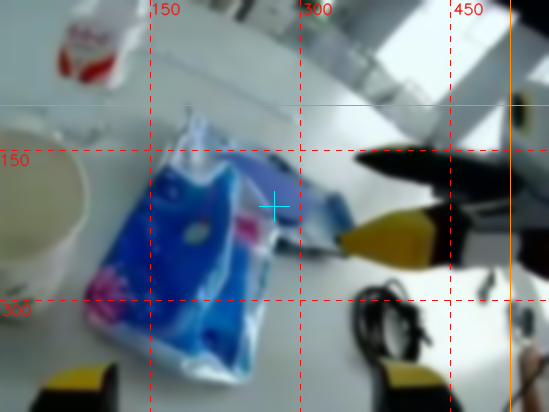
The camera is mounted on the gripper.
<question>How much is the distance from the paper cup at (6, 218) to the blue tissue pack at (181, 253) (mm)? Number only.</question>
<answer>106</answer>
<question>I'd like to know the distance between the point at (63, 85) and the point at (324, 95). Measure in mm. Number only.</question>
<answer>672</answer>
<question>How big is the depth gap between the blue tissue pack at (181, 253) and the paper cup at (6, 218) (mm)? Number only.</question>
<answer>68</answer>
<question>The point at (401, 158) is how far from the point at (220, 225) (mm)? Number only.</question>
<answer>149</answer>
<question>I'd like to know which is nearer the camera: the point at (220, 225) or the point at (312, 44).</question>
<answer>point at (220, 225)</answer>
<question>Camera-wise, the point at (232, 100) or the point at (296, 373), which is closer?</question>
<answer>point at (296, 373)</answer>
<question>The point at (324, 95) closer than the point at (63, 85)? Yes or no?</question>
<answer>no</answer>
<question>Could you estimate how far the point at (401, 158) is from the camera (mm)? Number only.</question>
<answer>219</answer>
